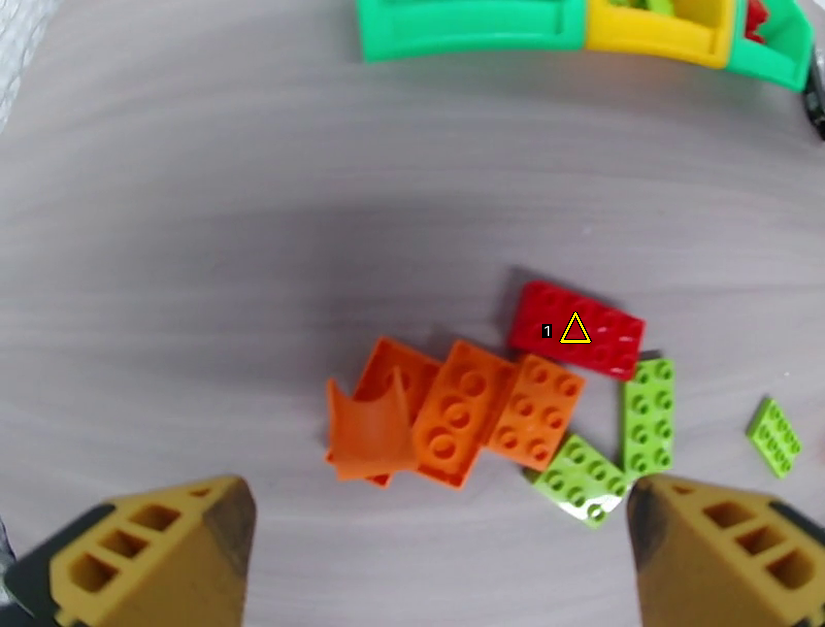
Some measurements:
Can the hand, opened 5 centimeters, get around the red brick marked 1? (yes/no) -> Yes.
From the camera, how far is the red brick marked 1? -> 19.3 centimeters.
